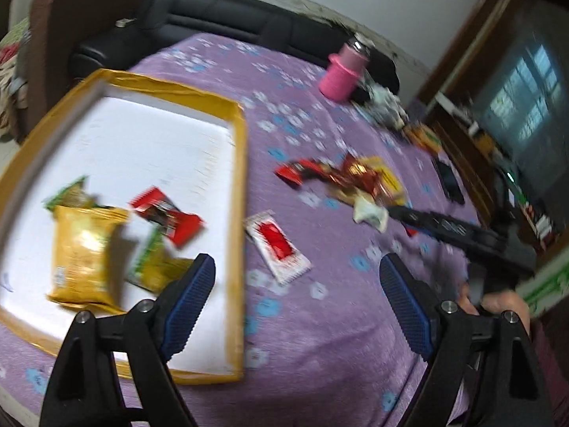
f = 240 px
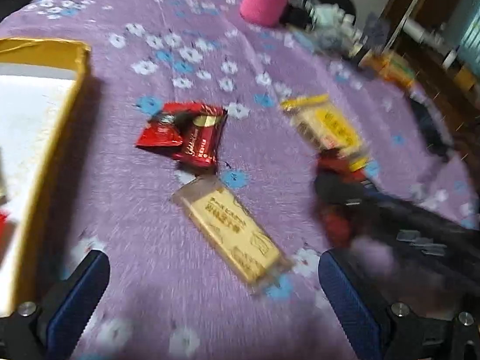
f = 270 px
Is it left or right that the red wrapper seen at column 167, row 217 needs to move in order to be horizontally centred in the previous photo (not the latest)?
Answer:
right
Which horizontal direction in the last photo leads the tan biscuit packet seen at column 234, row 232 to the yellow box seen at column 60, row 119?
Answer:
left
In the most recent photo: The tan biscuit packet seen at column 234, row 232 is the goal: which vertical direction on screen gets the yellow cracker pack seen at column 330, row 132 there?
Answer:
down
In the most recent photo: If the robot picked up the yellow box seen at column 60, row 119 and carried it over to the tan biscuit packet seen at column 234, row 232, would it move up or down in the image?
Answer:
down
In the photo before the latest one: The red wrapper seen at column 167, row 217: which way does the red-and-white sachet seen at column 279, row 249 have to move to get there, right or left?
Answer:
left
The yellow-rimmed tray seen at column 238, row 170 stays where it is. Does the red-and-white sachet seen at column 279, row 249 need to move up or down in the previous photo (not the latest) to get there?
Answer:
up
